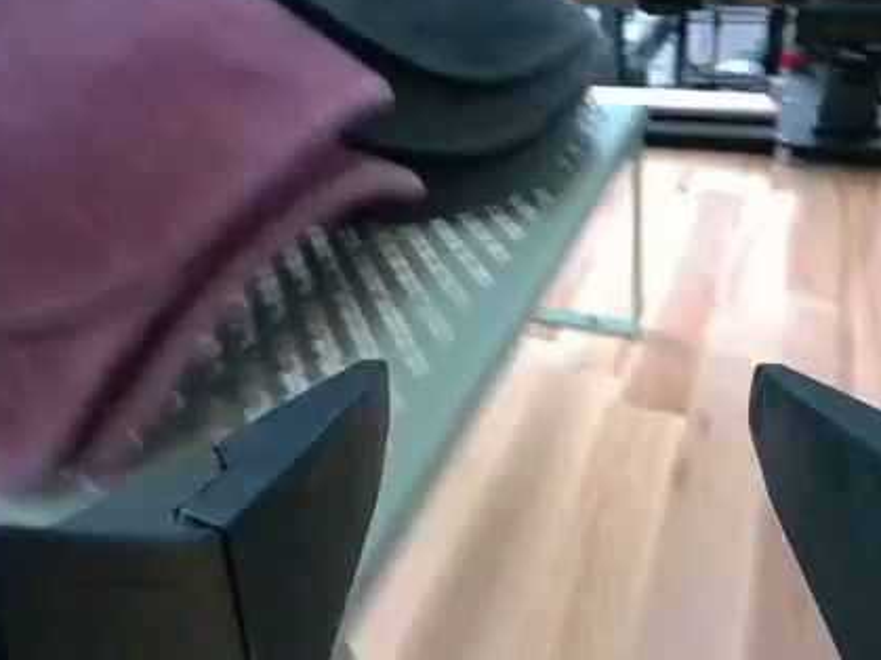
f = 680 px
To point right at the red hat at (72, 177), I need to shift 4.5 inches left and 1.0 inches up.
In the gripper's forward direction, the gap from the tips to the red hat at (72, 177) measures 2.3 inches.
